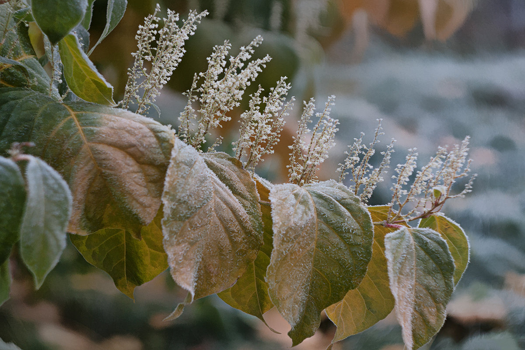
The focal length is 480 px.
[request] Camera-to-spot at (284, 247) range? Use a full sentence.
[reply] The camera sees the spot at (284, 247) at a depth of 0.347m.
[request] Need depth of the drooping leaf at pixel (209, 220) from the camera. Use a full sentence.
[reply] The drooping leaf at pixel (209, 220) lies at roughly 0.332m from the camera.
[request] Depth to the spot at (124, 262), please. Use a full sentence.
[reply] Looking through the camera, the spot at (124, 262) is about 0.399m away.
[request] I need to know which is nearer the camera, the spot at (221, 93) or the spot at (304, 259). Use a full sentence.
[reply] Between the spot at (304, 259) and the spot at (221, 93), the nearer to the camera turns out to be the spot at (304, 259).
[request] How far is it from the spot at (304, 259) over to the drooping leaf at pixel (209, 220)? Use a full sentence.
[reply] The distance of the spot at (304, 259) from the drooping leaf at pixel (209, 220) is about 0.077m.
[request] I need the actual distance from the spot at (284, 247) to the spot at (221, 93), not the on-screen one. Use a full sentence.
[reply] The segment joining the spot at (284, 247) and the spot at (221, 93) has a length of 0.151m.
